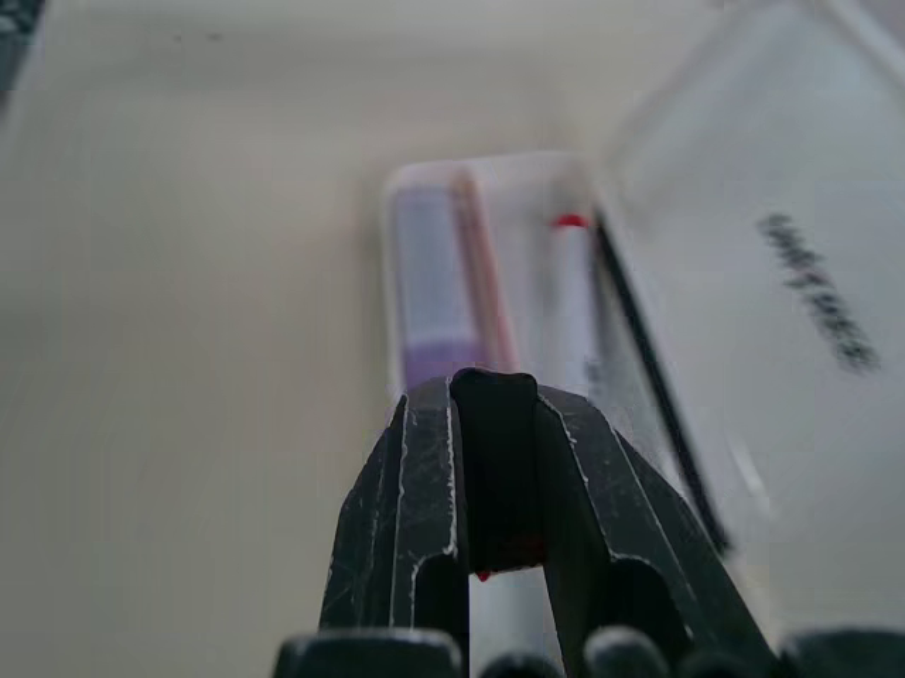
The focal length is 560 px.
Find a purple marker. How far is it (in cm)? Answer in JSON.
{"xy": [439, 318], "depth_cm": 19.3}
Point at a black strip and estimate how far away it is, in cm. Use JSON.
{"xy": [693, 479], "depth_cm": 16.4}
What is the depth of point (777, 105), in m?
0.17
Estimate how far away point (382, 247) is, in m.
0.23
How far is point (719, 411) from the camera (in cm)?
16.6
